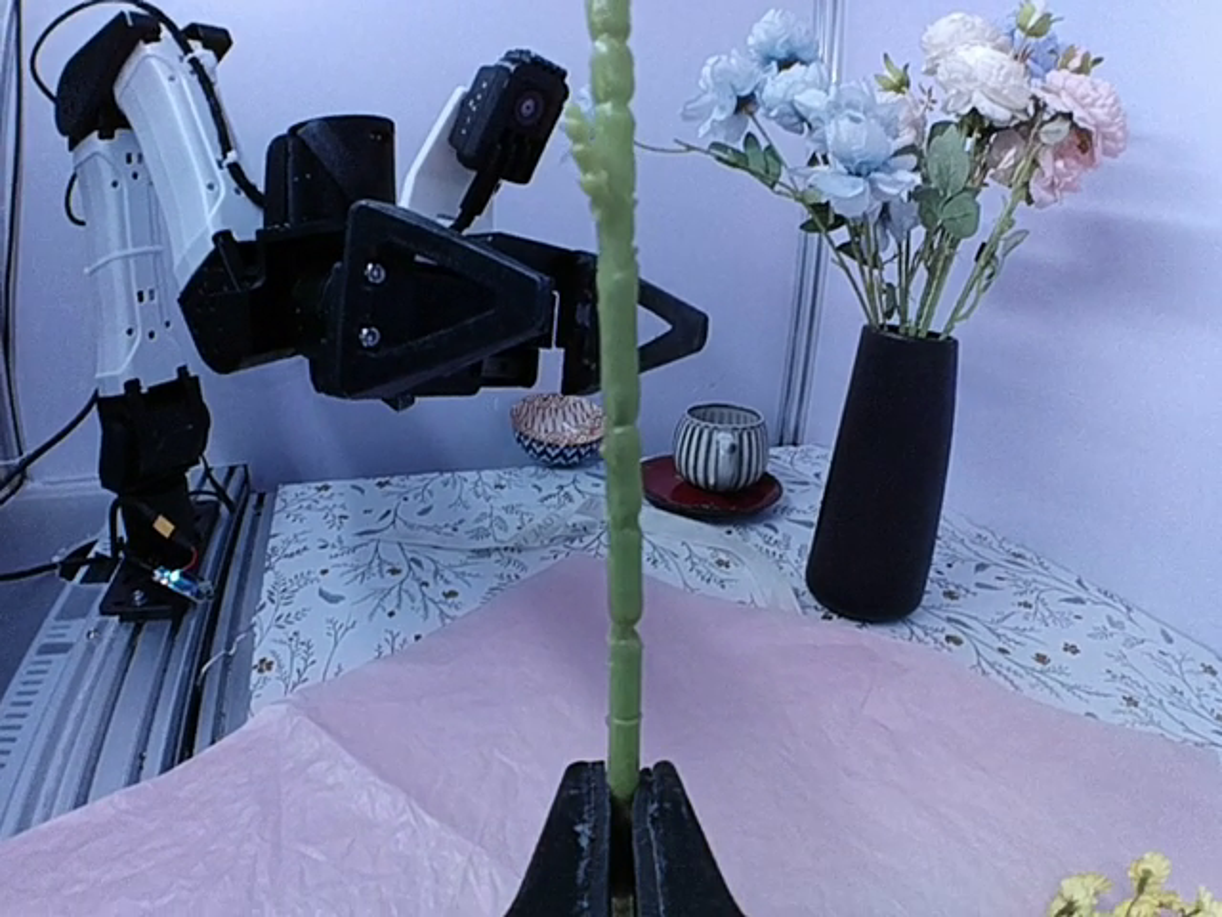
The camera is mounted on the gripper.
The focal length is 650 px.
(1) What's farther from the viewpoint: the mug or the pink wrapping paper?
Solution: the mug
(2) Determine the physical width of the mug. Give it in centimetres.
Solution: 9.6 centimetres
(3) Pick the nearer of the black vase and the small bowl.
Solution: the black vase
